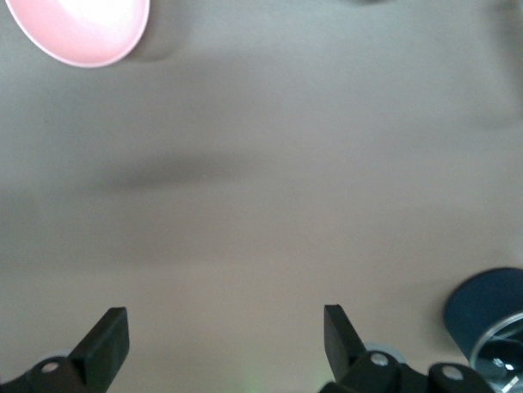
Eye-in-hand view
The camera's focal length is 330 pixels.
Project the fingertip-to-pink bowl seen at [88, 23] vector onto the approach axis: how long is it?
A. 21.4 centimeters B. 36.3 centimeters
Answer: A.
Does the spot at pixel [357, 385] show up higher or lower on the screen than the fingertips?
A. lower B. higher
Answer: A.
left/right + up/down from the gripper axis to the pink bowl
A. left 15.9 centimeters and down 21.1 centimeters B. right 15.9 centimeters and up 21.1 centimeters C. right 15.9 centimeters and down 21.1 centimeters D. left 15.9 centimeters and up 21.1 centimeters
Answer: D.
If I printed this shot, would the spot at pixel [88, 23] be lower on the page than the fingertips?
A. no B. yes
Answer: A.
